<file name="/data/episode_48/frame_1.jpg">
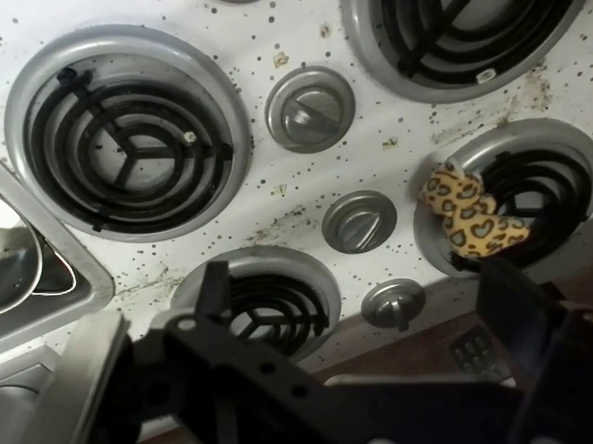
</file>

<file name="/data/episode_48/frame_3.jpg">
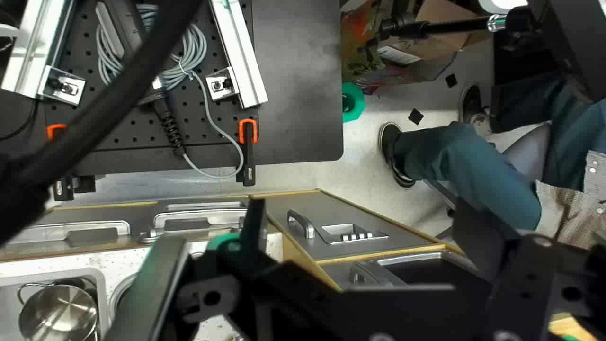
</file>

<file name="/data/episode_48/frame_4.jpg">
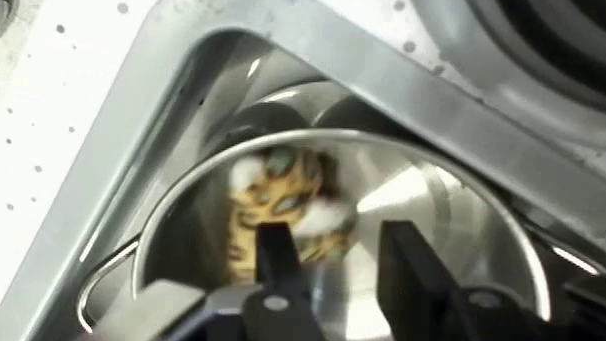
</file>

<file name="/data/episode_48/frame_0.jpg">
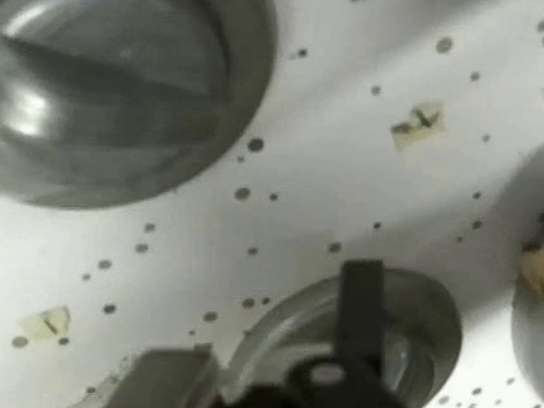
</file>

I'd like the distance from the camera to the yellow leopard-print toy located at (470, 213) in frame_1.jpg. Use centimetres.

Approx. 27.9 cm

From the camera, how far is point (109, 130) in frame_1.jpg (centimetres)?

Approx. 25.3 cm

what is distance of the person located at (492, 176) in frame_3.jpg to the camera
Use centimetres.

Approx. 101.6 cm

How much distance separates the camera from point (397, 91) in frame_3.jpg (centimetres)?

Approx. 158.6 cm

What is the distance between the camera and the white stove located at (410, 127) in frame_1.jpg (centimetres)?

Approx. 29.3 cm

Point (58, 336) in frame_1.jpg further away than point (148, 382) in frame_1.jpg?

Yes

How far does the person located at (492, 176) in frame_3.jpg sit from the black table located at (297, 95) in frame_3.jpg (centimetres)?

Approx. 68.2 cm

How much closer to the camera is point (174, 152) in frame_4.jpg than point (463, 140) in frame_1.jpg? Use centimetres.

7.9 cm

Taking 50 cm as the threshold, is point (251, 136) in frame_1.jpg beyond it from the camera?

No

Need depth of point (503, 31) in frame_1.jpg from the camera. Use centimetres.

Approx. 24.4 cm

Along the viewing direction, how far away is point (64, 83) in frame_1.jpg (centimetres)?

Approx. 23.4 cm

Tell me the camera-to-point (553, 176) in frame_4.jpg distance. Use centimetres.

Approx. 19.6 cm

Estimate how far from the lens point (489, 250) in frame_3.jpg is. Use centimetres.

Approx. 13.0 cm

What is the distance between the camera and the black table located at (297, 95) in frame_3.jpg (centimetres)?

Approx. 67.0 cm

